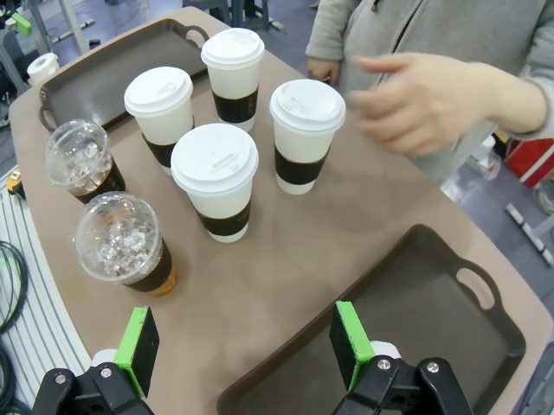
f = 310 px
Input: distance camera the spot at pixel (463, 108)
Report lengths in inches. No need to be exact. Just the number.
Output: 10
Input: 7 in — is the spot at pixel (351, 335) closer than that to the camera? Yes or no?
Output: Yes.
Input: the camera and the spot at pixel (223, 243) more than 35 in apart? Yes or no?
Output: No.
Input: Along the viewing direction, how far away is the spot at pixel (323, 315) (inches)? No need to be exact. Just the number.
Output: 14
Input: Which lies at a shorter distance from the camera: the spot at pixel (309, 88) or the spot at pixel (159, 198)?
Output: spot at pixel (309, 88)
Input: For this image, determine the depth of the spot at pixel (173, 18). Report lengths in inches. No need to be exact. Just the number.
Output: 29
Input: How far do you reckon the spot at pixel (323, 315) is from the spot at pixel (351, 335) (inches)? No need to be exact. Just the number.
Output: 10
